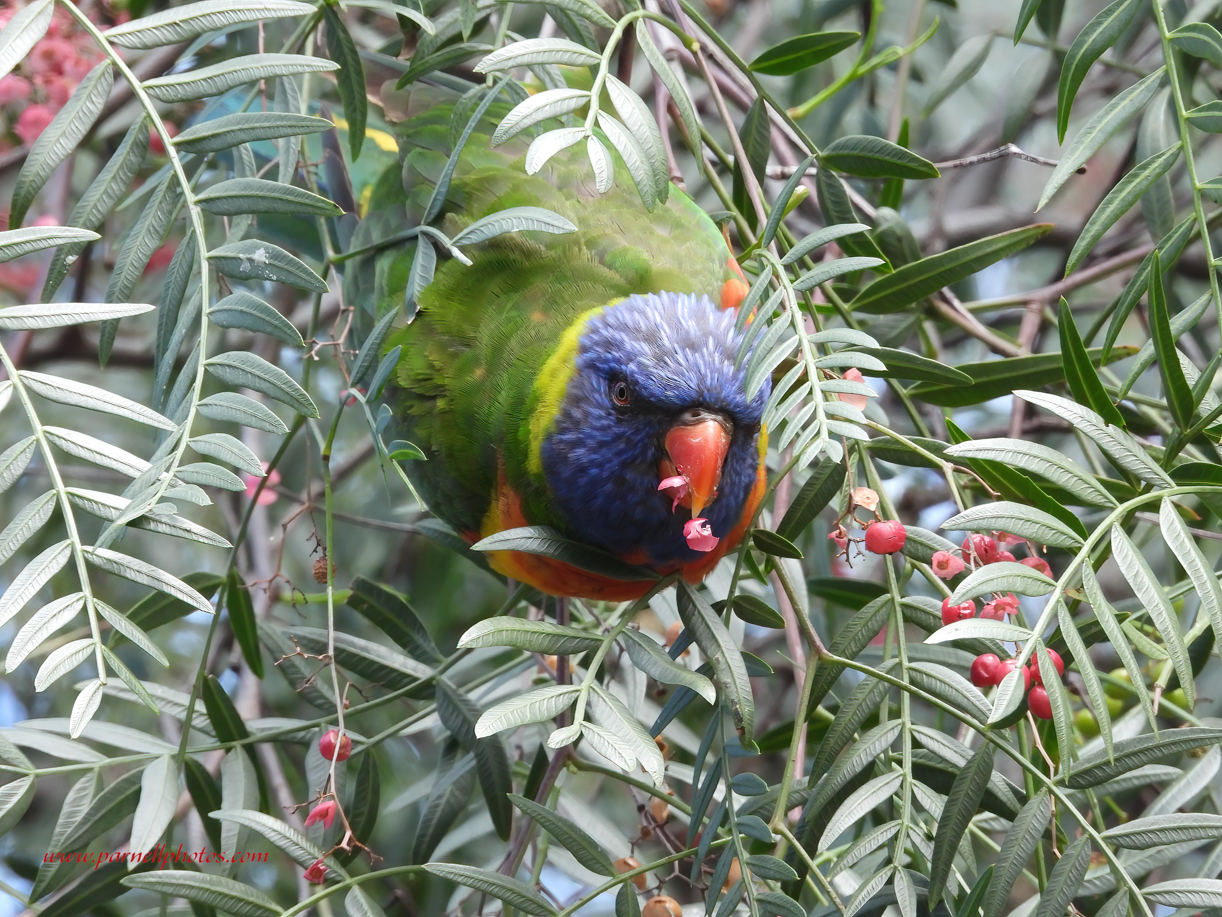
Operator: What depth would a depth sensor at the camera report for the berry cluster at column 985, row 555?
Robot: 23.6cm
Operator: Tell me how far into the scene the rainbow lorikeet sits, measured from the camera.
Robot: 28.8cm
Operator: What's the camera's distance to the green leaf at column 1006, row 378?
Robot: 27.2cm
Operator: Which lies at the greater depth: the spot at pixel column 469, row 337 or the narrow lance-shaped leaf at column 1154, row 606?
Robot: the spot at pixel column 469, row 337
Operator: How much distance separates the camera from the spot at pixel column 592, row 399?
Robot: 28.5cm
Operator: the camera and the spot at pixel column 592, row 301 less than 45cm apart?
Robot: yes
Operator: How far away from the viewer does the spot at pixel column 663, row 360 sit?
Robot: 27.5cm
